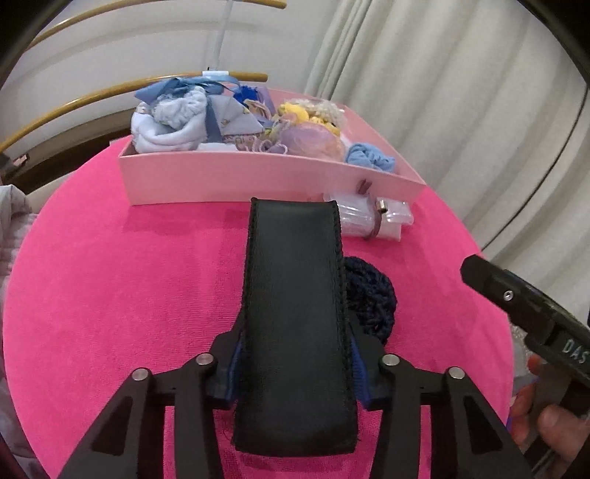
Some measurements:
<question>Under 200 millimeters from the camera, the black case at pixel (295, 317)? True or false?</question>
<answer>True</answer>
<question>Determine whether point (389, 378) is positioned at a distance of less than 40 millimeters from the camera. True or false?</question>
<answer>False</answer>
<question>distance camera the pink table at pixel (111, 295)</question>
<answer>About 141 millimeters</answer>
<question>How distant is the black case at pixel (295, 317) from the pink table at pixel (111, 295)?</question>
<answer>About 156 millimeters</answer>
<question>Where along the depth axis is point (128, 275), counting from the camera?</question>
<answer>About 155 millimeters</answer>
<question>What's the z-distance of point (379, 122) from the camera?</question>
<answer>About 1082 millimeters</answer>
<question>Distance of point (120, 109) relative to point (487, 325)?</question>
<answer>About 1709 millimeters</answer>
